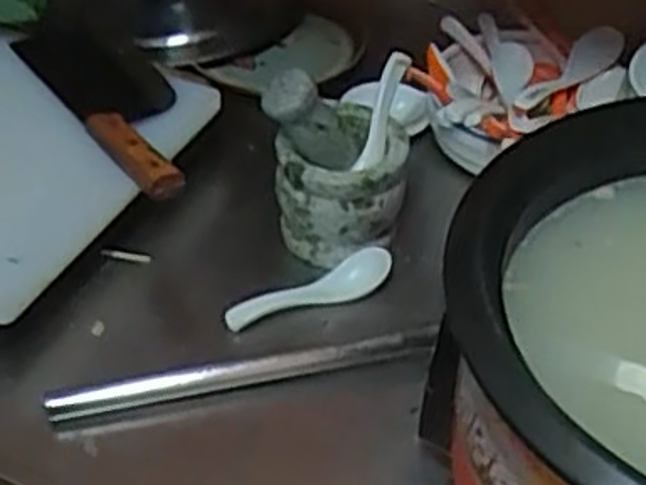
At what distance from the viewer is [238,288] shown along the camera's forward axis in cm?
80.4

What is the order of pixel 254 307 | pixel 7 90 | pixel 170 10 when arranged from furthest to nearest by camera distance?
pixel 170 10 → pixel 7 90 → pixel 254 307

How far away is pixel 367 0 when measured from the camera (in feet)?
3.702

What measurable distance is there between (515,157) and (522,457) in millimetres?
182

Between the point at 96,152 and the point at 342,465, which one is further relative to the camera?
the point at 96,152

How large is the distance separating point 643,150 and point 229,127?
0.445m

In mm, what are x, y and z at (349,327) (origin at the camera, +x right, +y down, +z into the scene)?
(21, 69, 813)

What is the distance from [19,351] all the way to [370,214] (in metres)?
0.299

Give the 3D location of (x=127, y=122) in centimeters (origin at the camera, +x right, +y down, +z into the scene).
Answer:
(-17.0, -10.4, 85.4)

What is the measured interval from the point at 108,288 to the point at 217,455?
0.638 feet

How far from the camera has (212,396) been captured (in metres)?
0.740

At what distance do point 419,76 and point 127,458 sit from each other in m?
0.427

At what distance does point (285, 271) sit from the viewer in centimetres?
83.1

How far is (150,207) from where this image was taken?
88.0 cm

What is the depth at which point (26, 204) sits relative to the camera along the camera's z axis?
816 mm

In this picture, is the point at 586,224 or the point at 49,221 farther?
the point at 49,221

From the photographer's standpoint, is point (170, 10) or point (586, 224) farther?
point (170, 10)

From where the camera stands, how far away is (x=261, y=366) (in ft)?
2.433

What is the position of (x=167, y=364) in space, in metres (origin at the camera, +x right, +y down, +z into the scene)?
(-0.119, 0.093, 0.752)

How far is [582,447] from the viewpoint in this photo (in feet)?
1.398

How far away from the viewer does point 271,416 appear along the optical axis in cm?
73.7

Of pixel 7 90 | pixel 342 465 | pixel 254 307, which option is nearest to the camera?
pixel 342 465

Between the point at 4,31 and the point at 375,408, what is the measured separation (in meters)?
0.551
